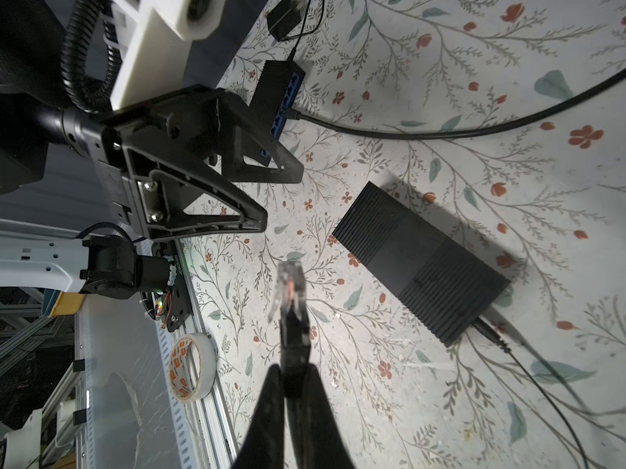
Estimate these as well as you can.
Prompt: Is the camera closer to the flat ribbed black box at pixel [420, 264] than to the spot at pixel [355, 180]? Reply YES or NO.
Response: YES

Prompt: Say whether the spot at pixel [166, 161] is located less than 3 inches from the camera that shot this. Reply YES or NO.
Response: NO

Prompt: Is the spot at pixel [338, 164] more in the foreground than the spot at pixel [260, 27]? Reply YES or NO.
Response: YES

Prompt: please estimate depth for the spot at pixel [312, 124]
Response: Its depth is about 14.2 inches.

Prompt: Depth estimate for the spot at pixel [381, 195], please.
Response: The camera is 10.3 inches from the spot at pixel [381, 195].

Prompt: Estimate the camera's range to the spot at pixel [123, 35].
Response: Approximately 5.2 inches.

